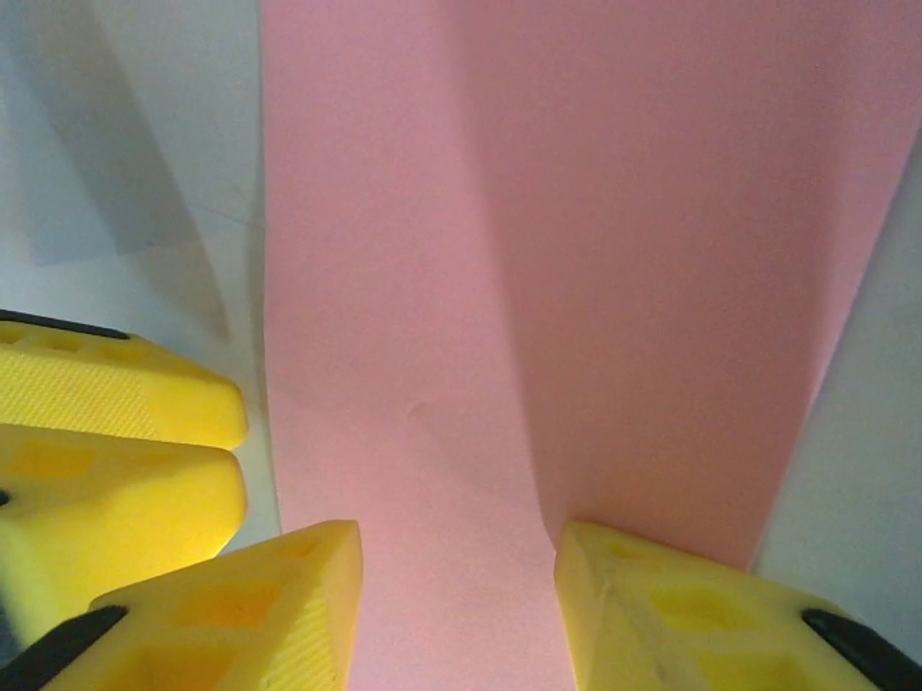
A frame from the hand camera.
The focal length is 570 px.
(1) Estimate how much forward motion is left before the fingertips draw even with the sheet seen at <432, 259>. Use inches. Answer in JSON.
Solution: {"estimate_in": 0.8}
